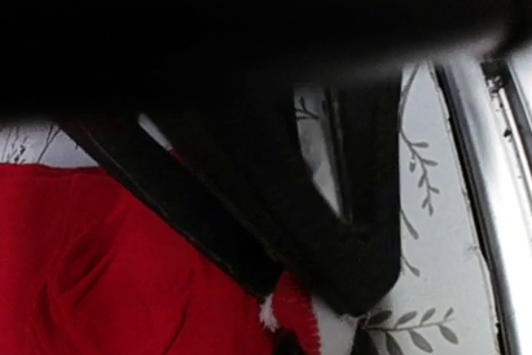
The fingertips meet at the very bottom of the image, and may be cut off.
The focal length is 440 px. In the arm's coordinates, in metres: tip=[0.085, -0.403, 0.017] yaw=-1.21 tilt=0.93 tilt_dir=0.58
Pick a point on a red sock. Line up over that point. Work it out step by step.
Red sock: at (84, 289)
Spot straight below the gripper: (326, 349)
Error right in the picture ≈ -0.081 m
Error up in the picture ≈ 0.011 m
Picture right, in the arm's axes = (cos(yaw), sin(yaw)) = (cos(-1.21), sin(-1.21)) = (0.353, -0.936)
Picture up, in the arm's axes = (-sin(yaw), cos(yaw)) = (0.936, 0.353)
Move = error right * picture right + error up * picture up = -0.081 * (0.353, -0.936) + 0.011 * (0.936, 0.353) = (-0.018, 0.080) m
New position = tip + move = (0.085, -0.403) + (-0.018, 0.080) = (0.067, -0.323) m
Distance to move = sqrt((-0.018)^2 + 0.080^2) = 0.082 m
Lined up before the move (within 0.02 m)? 0.082 >= 0.02, so no
